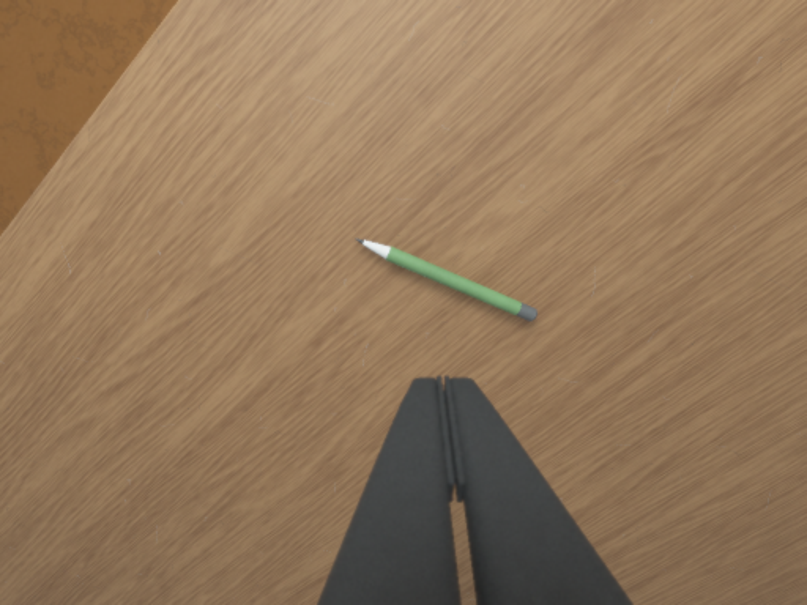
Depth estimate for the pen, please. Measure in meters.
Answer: 0.185 m.
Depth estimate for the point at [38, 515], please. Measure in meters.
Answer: 0.242 m.
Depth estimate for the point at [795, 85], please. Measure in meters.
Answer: 0.164 m.
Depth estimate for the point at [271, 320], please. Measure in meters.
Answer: 0.200 m.
